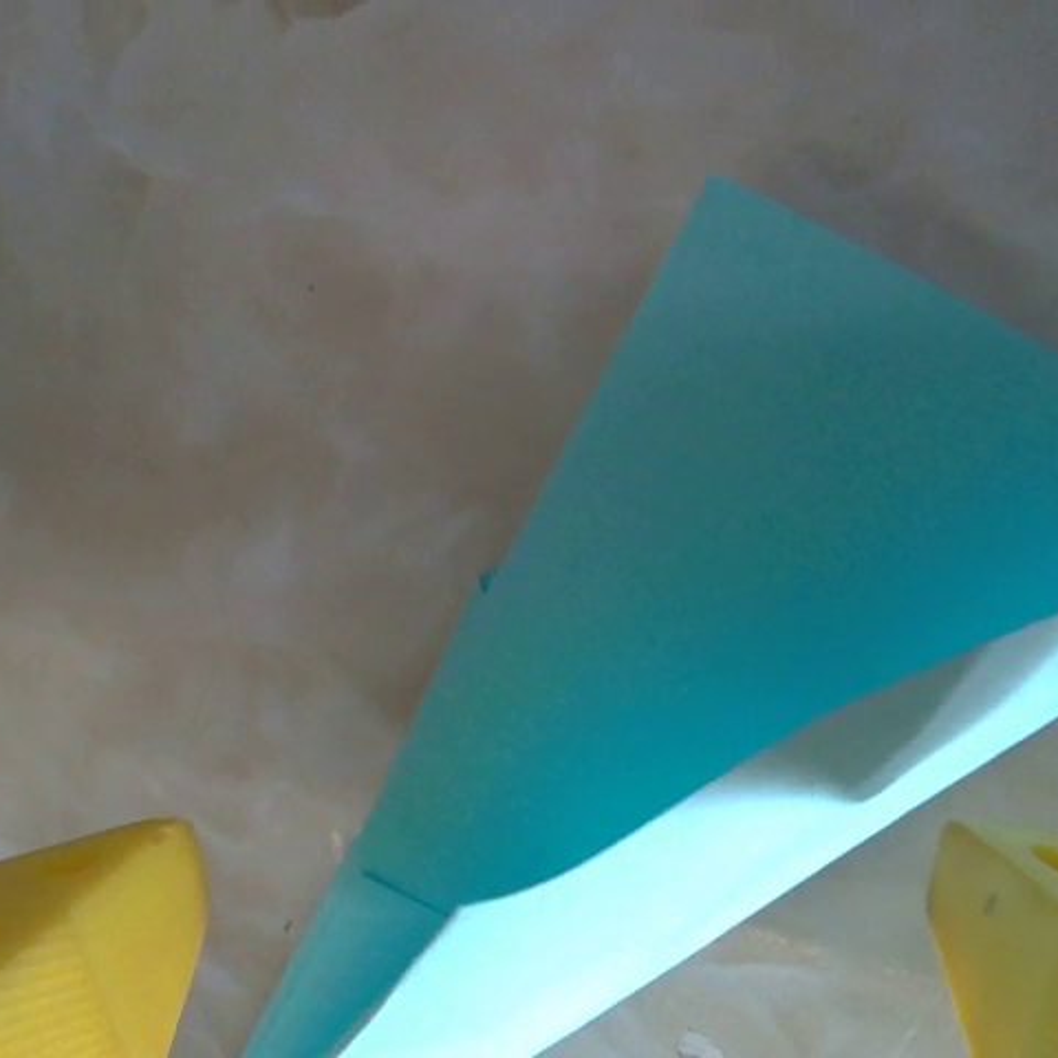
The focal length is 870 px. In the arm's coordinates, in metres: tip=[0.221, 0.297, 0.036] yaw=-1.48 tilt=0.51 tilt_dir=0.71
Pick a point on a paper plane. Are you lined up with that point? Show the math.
Paper plane: pixel (785, 552)
Spot straight below the gripper: (633, 783)
Error right in the picture: about 0.022 m
Error up in the picture: about 0.034 m
Picture right, in the arm's axes = (cos(yaw), sin(yaw)) = (cos(-1.48), sin(-1.48)) = (0.091, -0.996)
Picture up, in the arm's axes = (-sin(yaw), cos(yaw)) = (0.996, 0.091)
Move = error right * picture right + error up * picture up = 0.022 * (0.091, -0.996) + 0.034 * (0.996, 0.091) = (0.036, -0.019) m
Goal = tip + move = (0.221, 0.297) + (0.036, -0.019) = (0.257, 0.278) m
Distance to move = sqrt(0.036^2 + (-0.019)^2) = 0.041 m
Lined up (within 0.02 m)? 0.041 >= 0.02, so no
